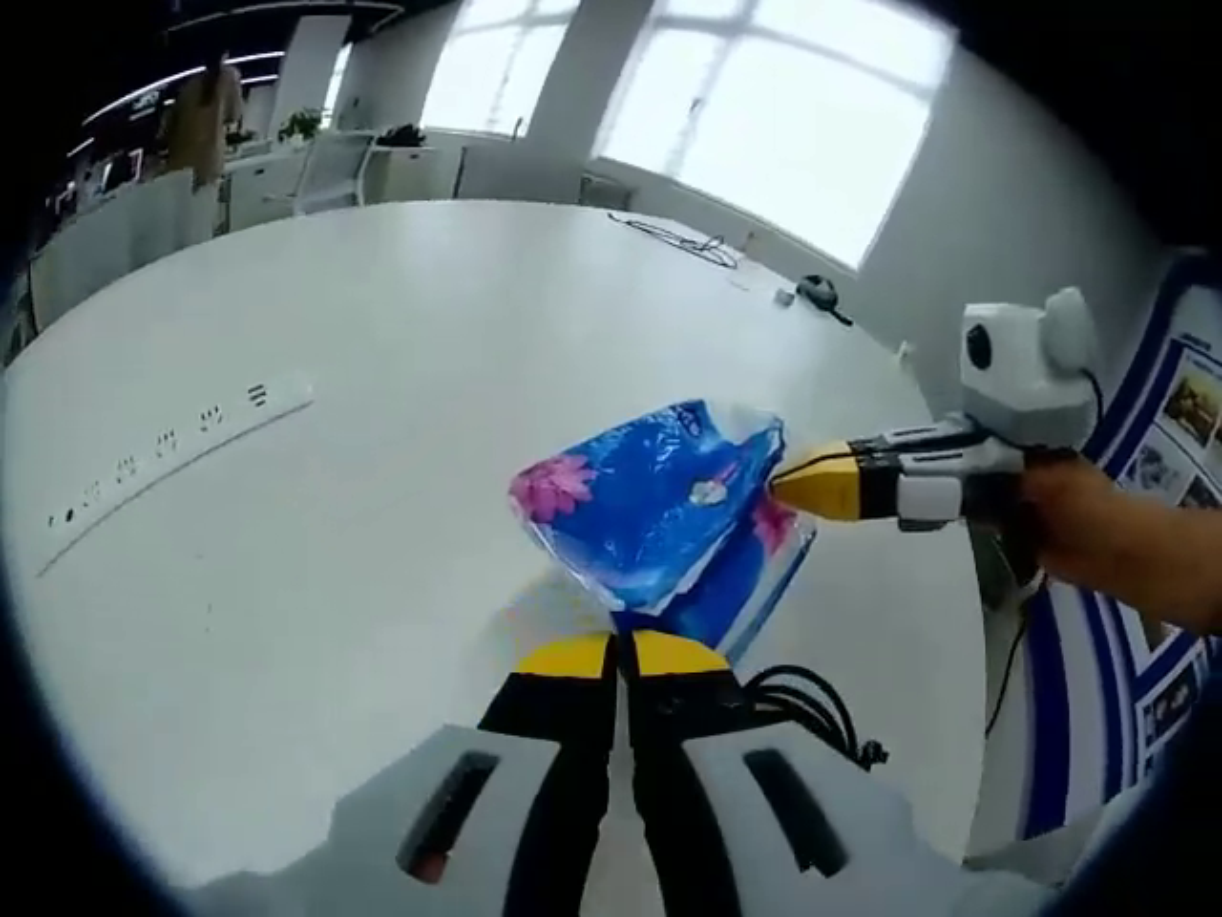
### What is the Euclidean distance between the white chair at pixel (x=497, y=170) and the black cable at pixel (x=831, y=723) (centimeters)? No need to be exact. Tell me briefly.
Estimated: 314 cm.

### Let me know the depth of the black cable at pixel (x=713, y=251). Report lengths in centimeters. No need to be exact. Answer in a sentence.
It's roughly 118 cm from the lens.

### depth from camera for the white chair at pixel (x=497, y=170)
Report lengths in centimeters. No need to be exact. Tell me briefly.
Maybe 222 cm.

